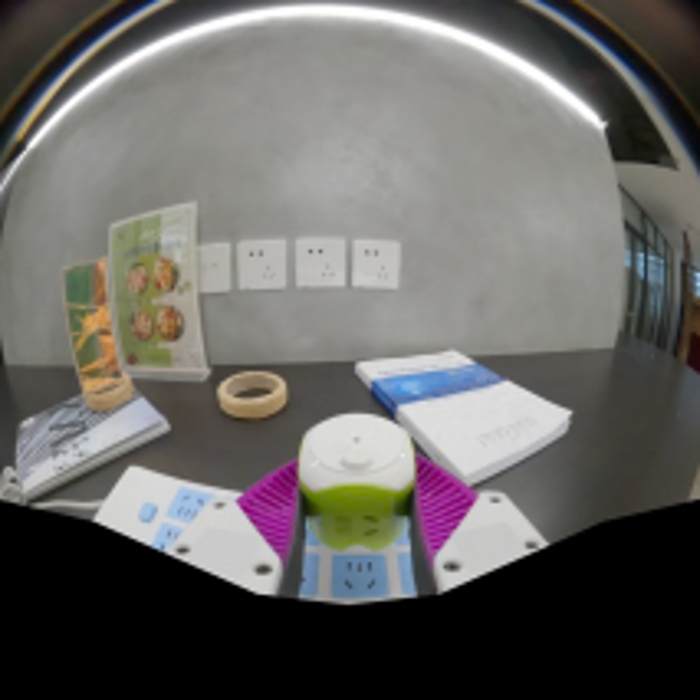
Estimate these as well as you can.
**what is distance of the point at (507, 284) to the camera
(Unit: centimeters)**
60.5 centimeters

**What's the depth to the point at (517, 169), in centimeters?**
51.2 centimeters

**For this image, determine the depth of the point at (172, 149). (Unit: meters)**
0.398 meters

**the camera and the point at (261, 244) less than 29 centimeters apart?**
nope

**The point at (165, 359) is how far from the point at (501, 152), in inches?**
35.0 inches

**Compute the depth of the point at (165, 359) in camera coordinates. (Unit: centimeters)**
49.3 centimeters

